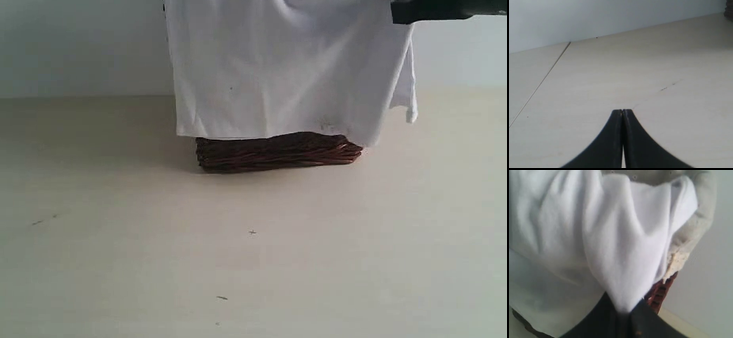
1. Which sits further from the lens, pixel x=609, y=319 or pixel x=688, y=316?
pixel x=688, y=316
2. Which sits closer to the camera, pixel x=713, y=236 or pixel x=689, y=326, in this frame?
pixel x=713, y=236
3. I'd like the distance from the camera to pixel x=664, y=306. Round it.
20 in
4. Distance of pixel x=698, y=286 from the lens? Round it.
16 in
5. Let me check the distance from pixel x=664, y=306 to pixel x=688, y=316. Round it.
3 in
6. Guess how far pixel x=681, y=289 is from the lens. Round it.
18 in
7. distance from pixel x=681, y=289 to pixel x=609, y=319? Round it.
16 in
